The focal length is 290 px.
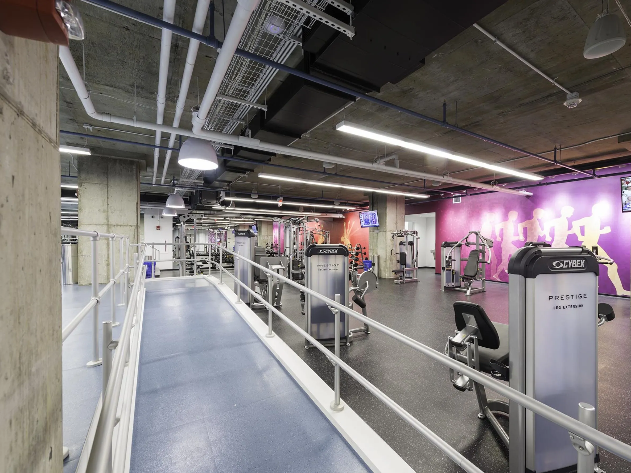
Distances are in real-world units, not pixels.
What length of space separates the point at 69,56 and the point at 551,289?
4279 millimetres

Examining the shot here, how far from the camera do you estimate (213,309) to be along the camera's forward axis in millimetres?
4653

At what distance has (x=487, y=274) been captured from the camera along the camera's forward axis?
1063 cm

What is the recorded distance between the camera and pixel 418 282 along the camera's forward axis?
10205 millimetres

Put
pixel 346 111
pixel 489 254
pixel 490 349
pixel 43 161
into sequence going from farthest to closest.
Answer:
pixel 489 254
pixel 346 111
pixel 490 349
pixel 43 161

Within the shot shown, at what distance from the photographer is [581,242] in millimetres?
8231

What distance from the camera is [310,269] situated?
4.33m

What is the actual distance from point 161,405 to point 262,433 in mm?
859

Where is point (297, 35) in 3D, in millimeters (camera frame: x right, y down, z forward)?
(-174, -2025, 2887)

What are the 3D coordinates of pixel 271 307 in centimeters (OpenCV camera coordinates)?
(-48, 79, 319)

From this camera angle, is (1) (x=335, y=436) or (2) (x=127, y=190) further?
(2) (x=127, y=190)

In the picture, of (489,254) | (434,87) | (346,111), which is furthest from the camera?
(489,254)

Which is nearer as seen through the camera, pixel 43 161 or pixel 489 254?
pixel 43 161

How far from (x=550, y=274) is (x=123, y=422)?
2483mm

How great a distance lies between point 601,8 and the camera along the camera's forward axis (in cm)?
266

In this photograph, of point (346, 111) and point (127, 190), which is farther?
point (127, 190)

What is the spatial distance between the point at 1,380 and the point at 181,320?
3.92 metres

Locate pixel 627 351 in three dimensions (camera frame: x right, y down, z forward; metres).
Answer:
(4.39, 1.62, 3.91)

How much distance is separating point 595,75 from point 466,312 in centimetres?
403

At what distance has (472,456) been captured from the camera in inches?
79.8

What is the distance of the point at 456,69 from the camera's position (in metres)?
3.64

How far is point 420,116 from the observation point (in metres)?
4.25

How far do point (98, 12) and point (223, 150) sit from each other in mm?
3670
